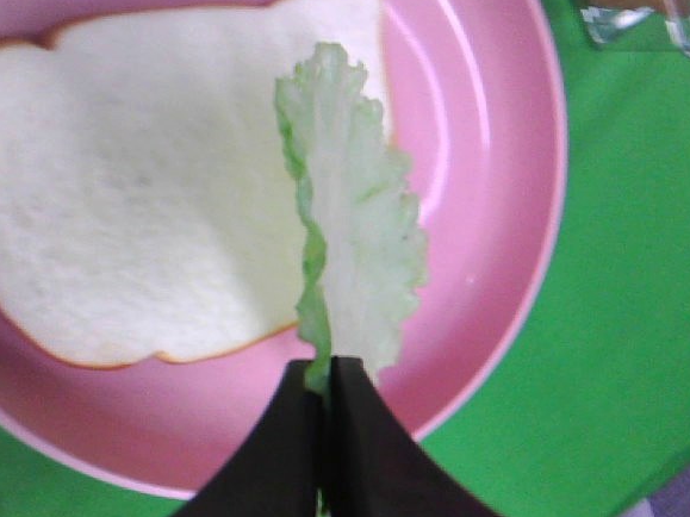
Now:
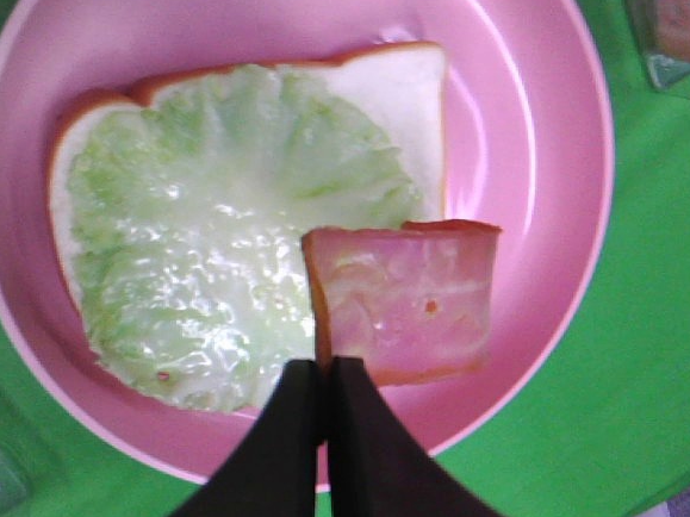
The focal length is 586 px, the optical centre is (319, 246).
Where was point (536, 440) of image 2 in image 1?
[517, 428]
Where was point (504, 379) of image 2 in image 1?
[477, 351]
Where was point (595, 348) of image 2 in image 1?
[566, 322]
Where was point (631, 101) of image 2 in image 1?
[573, 60]
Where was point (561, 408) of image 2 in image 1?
[540, 390]
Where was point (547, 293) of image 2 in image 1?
[512, 256]
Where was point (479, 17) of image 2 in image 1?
out of view
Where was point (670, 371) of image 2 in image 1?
[645, 344]
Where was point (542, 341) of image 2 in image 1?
[513, 306]
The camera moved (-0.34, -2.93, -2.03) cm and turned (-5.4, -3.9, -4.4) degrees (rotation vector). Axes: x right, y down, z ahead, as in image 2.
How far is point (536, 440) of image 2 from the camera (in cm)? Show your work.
Same point in image 1: (517, 428)
Lens distortion: small
With the camera's turn undone = (517, 428) rotated by (5.4, 3.9, 4.4) degrees = (544, 389)
Parallax in y = 389 − 440 = -51 px
Pixels from centre = 389 − 246 = 143 px
Depth = (focal length × move down − pixels from centre × move ahead) / parallax = (586 × (-2.93) − 143 × (-2.03)) / (-51) = (-1716.98 − (-290.29)) / (-51) = -1426.69 / (-51) = 28.0 cm
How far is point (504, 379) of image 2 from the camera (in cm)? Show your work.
Same point in image 1: (477, 351)
Lens distortion: small
With the camera's turn undone = (477, 351) rotated by (5.4, 3.9, 4.4) degrees = (512, 310)
Parallax in y = 310 − 379 = -69 px
Pixels from centre = 310 − 246 = 64 px
Depth = (focal length × move down − pixels from centre × move ahead) / parallax = (586 × (-2.93) − 64 × (-2.03)) / (-69) = (-1716.98 − (-129.92)) / (-69) = -1587.06 / (-69) = 23.0 cm
